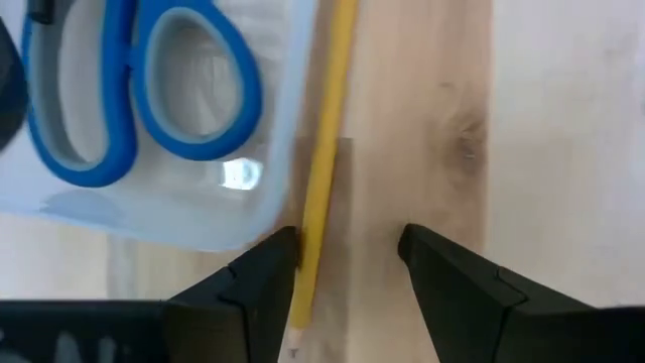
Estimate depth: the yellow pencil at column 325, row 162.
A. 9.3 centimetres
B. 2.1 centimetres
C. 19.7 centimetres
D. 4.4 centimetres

A.

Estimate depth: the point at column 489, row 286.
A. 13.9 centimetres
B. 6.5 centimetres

B.

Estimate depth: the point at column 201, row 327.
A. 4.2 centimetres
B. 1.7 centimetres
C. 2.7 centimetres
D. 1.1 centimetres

A.

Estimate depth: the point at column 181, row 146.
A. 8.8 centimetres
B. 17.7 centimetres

A.

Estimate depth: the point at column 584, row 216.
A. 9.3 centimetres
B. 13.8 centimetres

A.

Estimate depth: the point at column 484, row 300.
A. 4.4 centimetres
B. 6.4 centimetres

B.

